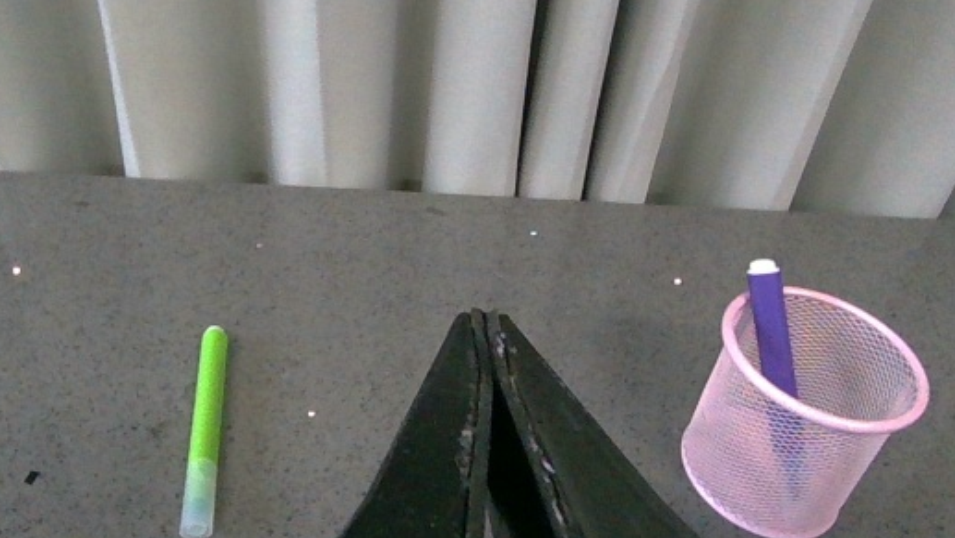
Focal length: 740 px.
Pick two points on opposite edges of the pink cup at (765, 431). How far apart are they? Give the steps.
Physical size ≈ 12.5 cm
Edges: (709, 502), (864, 311)
Apparent size = √((864 − 709)² + (502 − 311)²) = 246 px
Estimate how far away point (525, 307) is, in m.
0.510
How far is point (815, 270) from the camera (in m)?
0.567
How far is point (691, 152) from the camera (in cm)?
64.8
